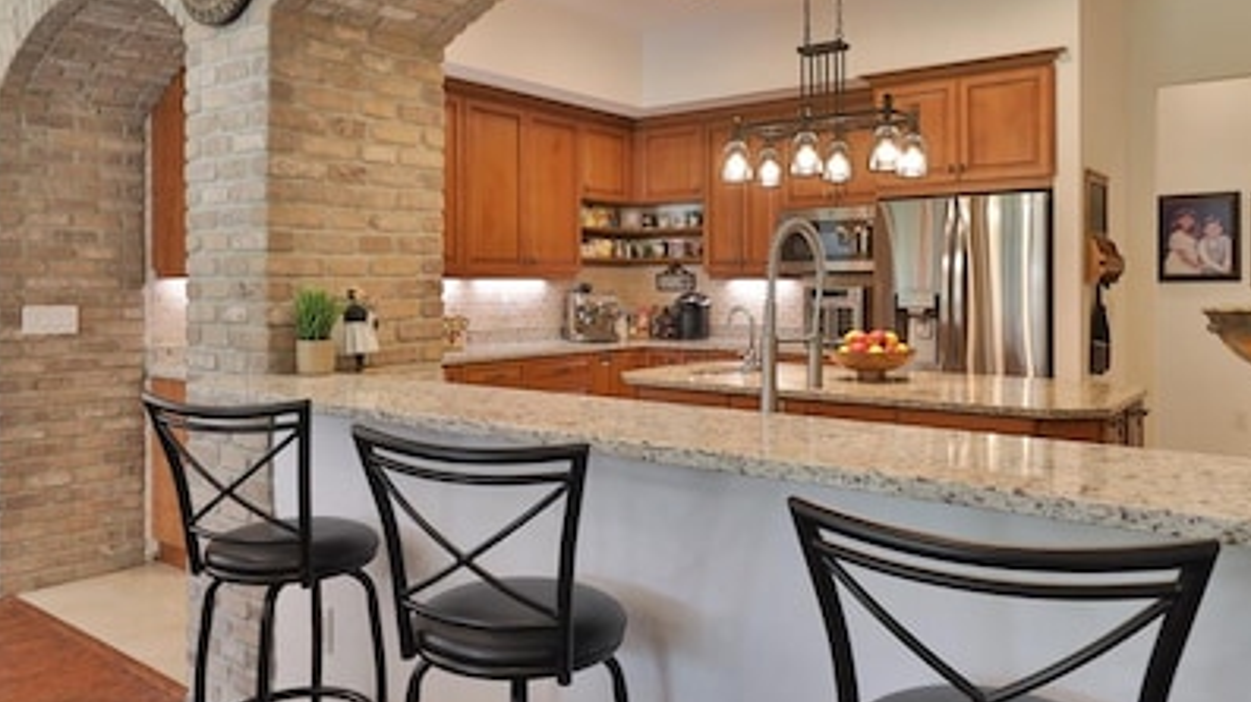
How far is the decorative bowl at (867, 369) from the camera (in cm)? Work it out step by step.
Edges: (832, 361), (910, 362)
True span: about 34.7 cm
Span in pixels = sqrt((910 - 832)^2 + (362 - 361)^2) = 78 px
Focal length: about 960 px
Depth = focal length * true span / span in pixels = 960 * 34.7 / 78 = 427.1 cm
